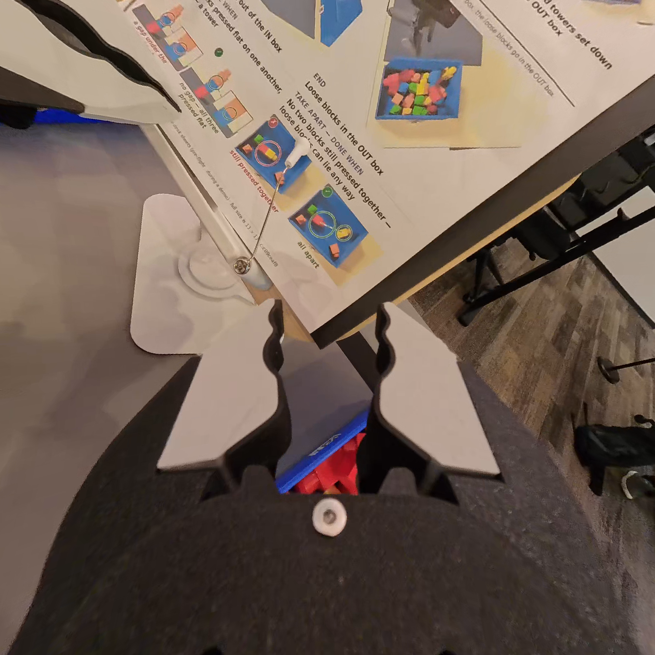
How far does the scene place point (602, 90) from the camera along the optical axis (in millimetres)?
151

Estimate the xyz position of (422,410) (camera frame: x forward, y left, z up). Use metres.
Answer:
(0.074, -0.026, -0.022)

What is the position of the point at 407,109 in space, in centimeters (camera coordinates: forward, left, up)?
(17.2, -5.0, 13.6)

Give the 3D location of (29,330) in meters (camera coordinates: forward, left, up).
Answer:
(0.256, 0.278, -0.003)

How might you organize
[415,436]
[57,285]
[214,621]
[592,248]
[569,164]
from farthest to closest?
[592,248] > [57,285] > [569,164] > [415,436] > [214,621]

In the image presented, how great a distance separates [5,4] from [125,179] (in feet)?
0.95

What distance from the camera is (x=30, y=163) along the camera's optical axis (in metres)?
0.31

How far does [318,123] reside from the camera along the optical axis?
18.4cm

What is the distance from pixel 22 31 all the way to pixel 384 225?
0.18 meters

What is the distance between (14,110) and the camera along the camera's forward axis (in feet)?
0.47

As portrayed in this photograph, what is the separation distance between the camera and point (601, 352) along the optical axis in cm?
249.5

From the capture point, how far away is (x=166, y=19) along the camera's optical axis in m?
0.20

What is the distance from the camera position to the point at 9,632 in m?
0.19

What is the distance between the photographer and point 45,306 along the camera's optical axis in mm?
269

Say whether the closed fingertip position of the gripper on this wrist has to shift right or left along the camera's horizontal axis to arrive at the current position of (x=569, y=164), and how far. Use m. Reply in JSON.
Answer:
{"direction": "right", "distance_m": 0.135}

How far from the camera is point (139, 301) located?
0.30 metres

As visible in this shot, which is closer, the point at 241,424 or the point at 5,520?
the point at 241,424

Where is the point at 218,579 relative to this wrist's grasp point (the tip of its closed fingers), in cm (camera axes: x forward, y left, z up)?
(-10.1, 1.7, -4.9)

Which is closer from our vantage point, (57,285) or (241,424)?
(241,424)

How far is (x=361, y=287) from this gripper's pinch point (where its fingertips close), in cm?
4.4

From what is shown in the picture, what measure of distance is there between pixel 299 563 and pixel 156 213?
0.42 meters

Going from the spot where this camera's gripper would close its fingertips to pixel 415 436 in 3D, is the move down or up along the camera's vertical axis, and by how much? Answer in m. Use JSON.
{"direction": "down", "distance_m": 0.037}

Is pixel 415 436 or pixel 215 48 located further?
pixel 215 48

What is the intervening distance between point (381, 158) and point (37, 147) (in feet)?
1.37

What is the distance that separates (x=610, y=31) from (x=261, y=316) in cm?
24.6

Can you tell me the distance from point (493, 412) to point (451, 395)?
0.42 inches

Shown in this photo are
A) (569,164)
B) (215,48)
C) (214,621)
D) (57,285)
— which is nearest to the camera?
(214,621)
